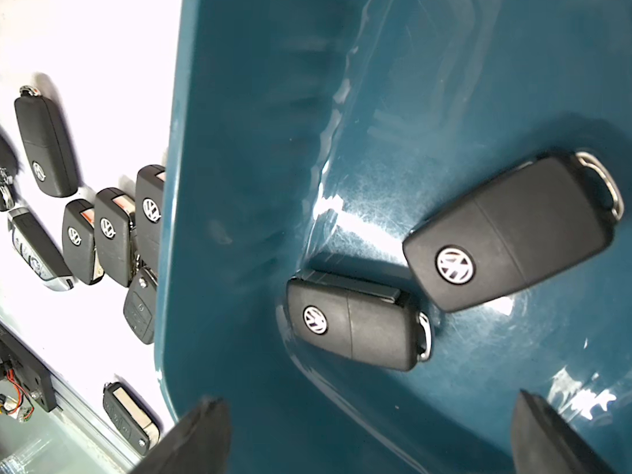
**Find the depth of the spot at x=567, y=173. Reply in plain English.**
0.100m or so.

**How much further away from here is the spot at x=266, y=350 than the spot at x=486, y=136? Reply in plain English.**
The spot at x=266, y=350 is 0.087m farther back.

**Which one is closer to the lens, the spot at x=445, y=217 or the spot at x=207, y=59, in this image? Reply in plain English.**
The spot at x=207, y=59 is nearer the lens.

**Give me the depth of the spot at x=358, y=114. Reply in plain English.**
0.146m from the camera.

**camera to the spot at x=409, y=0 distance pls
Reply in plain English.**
Roughly 0.118m.

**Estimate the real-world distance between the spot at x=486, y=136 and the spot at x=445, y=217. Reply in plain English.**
About 0.029m apart.

